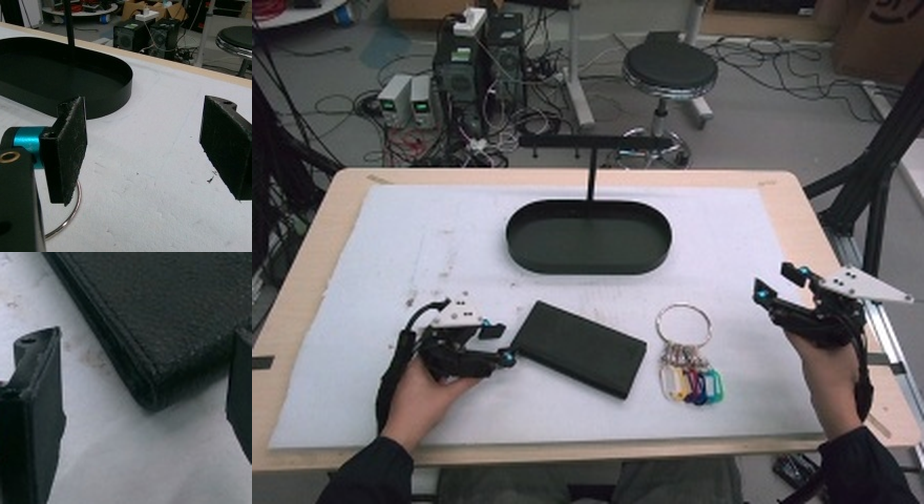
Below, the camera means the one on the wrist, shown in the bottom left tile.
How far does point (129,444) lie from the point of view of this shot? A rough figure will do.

12 centimeters from the camera.

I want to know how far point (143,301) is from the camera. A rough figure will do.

Approximately 13 centimeters.

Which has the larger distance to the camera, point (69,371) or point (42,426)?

Looks like point (69,371).

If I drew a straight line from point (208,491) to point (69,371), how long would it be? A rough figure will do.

I get 5 centimeters.

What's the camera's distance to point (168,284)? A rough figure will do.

Depth: 13 centimeters.

